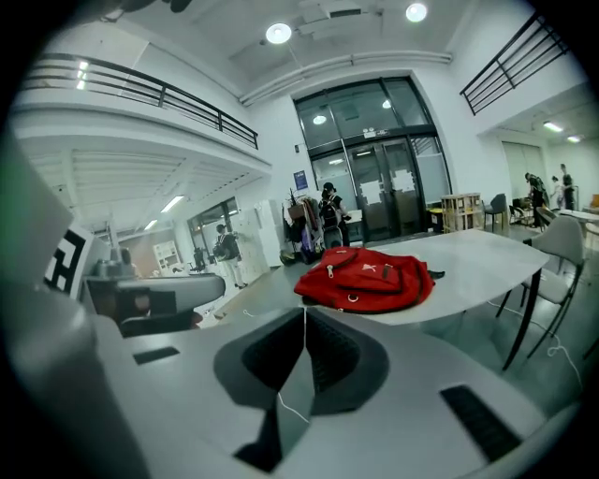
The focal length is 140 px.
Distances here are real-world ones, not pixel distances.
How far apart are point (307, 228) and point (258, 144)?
274.5 cm

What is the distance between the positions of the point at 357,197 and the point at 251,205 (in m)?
2.855

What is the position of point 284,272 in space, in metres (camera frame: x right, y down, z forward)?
(-0.445, 0.728, 2.989)

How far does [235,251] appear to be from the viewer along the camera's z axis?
3578 millimetres

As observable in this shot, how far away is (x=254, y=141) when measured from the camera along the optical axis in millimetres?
3200

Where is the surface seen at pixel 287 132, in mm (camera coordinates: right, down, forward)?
(-433, -2740, 3110)

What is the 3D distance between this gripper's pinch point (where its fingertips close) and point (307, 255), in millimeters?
2966

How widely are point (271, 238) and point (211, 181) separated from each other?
230.6cm

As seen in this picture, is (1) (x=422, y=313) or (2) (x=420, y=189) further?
(2) (x=420, y=189)

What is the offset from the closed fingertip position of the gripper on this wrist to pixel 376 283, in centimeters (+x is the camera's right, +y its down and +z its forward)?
(23.8, 8.8, 30.9)

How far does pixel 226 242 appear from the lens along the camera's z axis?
10.900 ft

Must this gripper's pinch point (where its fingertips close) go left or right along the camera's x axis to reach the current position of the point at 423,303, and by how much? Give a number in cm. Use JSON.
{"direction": "right", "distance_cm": 35.4}

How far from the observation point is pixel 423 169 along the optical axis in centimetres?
268.9

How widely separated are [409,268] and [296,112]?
170.21 inches

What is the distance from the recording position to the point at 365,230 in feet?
11.309

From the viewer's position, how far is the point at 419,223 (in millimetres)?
2982

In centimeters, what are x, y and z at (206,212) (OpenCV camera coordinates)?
(-381.0, -102.0, 479.4)

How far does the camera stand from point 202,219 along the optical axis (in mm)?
4921

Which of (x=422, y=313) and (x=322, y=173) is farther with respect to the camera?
(x=322, y=173)

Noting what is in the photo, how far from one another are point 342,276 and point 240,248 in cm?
378.2

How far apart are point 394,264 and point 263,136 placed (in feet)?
14.014

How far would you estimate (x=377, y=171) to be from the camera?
3032 mm

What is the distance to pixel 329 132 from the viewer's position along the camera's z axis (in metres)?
3.129

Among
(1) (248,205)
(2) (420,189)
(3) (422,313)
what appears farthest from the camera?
(1) (248,205)

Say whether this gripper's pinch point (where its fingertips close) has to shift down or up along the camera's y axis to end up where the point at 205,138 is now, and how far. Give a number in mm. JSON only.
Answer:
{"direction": "up", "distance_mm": 1600}

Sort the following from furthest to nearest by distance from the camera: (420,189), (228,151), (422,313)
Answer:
1. (420,189)
2. (228,151)
3. (422,313)
